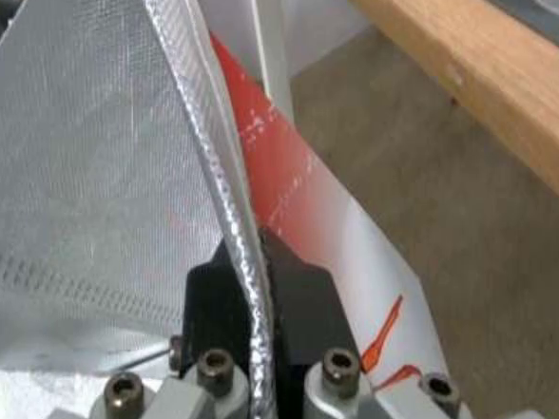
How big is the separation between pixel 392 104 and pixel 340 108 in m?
0.140

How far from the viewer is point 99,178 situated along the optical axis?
0.517 feet

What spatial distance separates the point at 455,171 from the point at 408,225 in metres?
0.162

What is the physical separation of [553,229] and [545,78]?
0.917m

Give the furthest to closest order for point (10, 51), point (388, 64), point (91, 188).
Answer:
1. point (388, 64)
2. point (91, 188)
3. point (10, 51)

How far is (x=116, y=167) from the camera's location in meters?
0.157

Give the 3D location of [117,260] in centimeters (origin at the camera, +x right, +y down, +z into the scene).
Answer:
(-6.3, 1.5, 17.1)

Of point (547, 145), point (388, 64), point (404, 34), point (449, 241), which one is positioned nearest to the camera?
point (547, 145)

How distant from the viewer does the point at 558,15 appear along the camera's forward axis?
247 millimetres

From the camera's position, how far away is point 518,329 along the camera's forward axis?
931 mm

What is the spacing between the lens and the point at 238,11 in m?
1.431

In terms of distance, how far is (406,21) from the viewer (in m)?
0.283

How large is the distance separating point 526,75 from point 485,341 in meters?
0.790

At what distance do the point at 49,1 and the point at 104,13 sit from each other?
16 mm

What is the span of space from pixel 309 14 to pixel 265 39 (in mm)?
603

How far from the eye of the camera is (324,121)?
1373 mm

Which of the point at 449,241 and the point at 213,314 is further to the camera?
the point at 449,241

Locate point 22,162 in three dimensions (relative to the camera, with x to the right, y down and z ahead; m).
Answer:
(-0.088, -0.012, 0.147)

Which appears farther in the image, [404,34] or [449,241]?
[449,241]

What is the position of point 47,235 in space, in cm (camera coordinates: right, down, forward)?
(-8.6, 0.7, 16.0)

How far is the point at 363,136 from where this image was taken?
51.41 inches

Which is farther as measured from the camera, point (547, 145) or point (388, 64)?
point (388, 64)

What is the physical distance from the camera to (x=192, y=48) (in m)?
0.112
